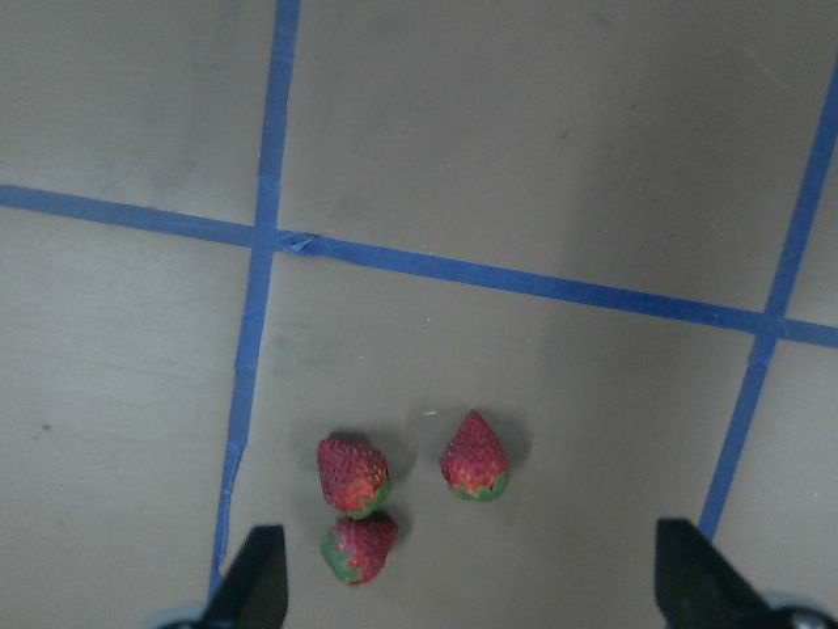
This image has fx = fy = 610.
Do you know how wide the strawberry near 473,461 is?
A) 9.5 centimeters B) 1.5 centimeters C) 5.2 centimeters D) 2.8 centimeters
D

